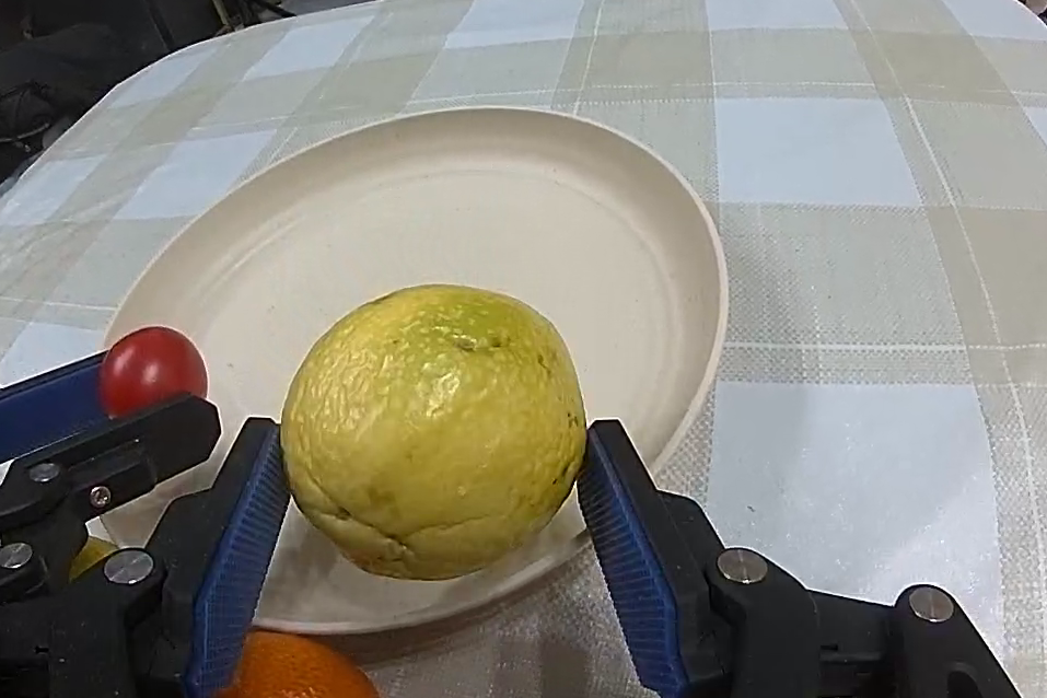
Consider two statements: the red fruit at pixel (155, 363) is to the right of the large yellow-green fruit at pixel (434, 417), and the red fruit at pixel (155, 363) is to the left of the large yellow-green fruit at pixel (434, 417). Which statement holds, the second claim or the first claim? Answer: The second claim.
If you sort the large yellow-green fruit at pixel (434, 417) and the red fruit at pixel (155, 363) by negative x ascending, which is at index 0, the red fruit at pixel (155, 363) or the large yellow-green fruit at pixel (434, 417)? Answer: The large yellow-green fruit.
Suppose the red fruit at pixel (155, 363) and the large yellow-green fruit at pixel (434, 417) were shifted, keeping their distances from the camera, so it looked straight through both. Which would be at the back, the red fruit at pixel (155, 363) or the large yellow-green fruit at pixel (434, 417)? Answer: The red fruit.
